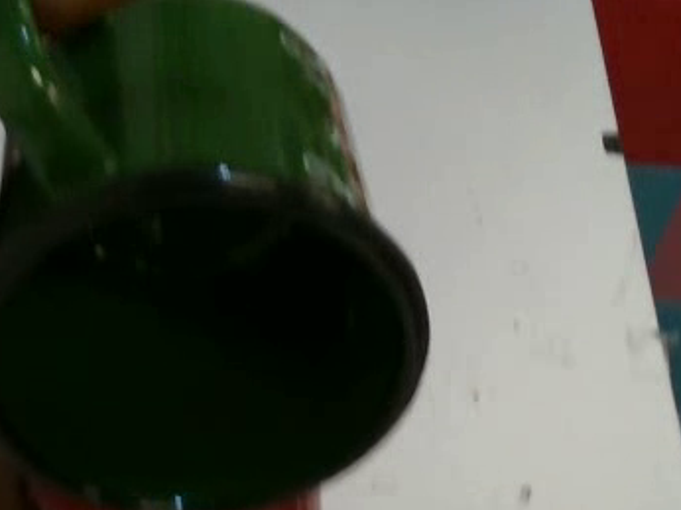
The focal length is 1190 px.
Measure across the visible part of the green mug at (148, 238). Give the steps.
Real size ≈ 6.9 cm
Endpoints: (0, 236), (392, 243)
Apparent size = √((392 - 0)² + (243 - 236)²) = 392 px
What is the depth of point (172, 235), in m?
0.287
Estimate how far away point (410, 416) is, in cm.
49.5
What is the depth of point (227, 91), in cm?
22.0
